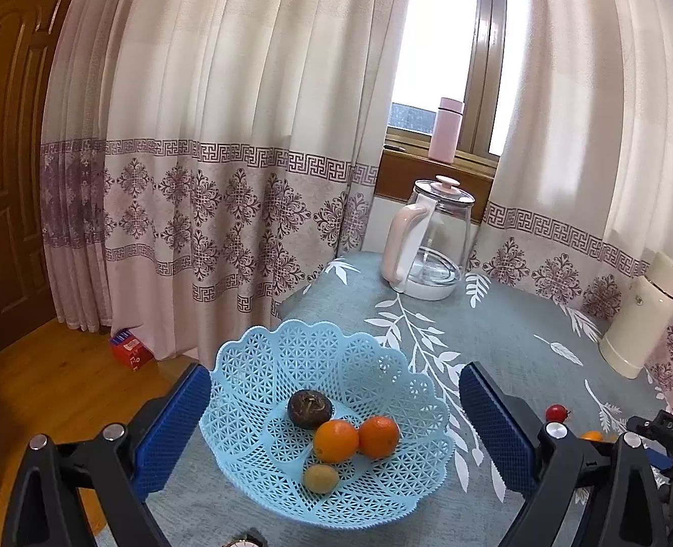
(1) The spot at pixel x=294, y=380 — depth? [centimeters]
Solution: 30.6 centimeters, roughly.
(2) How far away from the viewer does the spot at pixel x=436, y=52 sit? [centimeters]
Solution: The camera is 69.3 centimeters from the spot at pixel x=436, y=52.
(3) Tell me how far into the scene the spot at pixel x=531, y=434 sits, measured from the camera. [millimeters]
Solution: Looks like 64 millimeters.
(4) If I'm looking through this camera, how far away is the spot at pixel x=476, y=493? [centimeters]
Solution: Estimated at 21.9 centimeters.
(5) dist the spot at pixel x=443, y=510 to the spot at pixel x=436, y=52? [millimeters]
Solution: 995 millimeters or so.
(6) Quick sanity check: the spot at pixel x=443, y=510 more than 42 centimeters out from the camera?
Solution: nope
